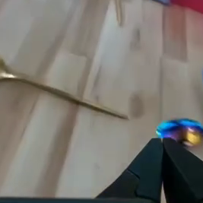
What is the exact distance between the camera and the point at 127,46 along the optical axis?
349 millimetres

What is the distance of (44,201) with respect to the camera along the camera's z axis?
37 mm

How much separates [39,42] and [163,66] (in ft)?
0.54

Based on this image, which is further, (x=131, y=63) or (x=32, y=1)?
(x=32, y=1)

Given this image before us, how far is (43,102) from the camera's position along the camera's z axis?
0.28m

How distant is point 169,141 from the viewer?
0.10 meters

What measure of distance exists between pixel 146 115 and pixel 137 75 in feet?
0.20

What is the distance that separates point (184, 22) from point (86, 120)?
0.26 metres

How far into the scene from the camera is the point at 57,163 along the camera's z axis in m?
0.24

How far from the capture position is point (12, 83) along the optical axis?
0.28 metres

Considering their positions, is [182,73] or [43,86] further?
[182,73]

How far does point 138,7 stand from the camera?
0.41 metres

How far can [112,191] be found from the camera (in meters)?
0.06

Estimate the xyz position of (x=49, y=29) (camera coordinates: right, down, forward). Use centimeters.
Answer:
(-6.7, -9.5, 34.2)

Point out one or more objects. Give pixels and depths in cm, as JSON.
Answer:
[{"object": "rainbow spoon", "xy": [179, 129], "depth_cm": 26.6}]

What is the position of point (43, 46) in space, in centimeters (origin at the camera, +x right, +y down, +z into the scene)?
(-7.1, -6.8, 32.2)

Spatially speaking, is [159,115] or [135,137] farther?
[159,115]

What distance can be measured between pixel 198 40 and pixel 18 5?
273 mm
